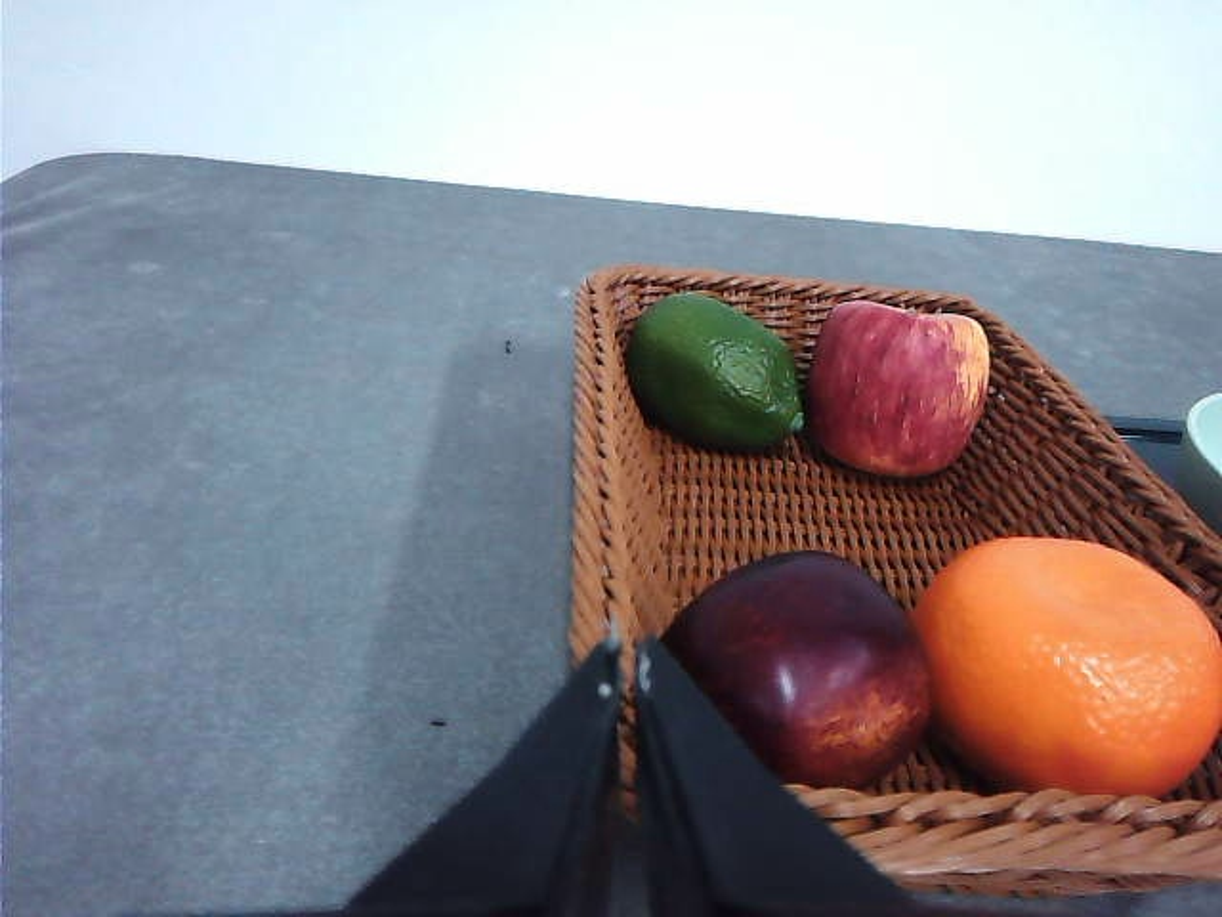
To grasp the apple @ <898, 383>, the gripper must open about 7 cm.
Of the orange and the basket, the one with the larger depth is the basket.
